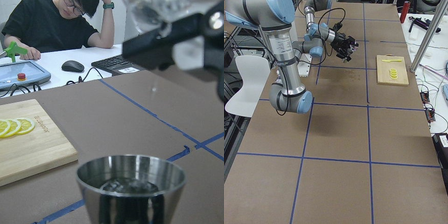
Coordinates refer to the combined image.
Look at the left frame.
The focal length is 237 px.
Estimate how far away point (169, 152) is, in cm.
46.1
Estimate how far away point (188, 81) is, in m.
0.79
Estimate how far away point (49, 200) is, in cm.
34.6
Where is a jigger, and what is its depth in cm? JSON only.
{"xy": [130, 197], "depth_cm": 9.0}
